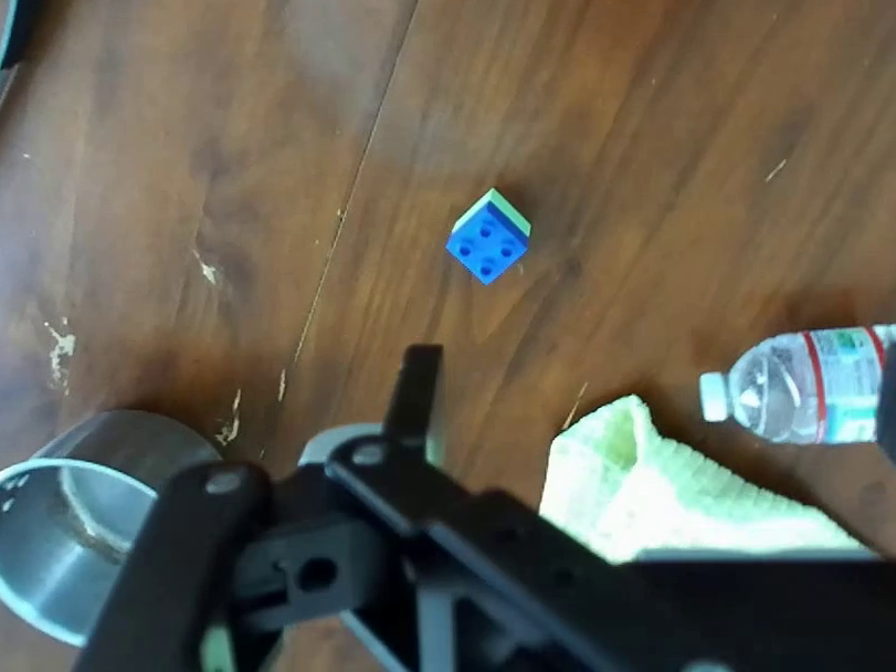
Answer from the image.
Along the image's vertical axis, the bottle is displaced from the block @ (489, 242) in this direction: down.
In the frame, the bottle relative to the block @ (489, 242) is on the right.
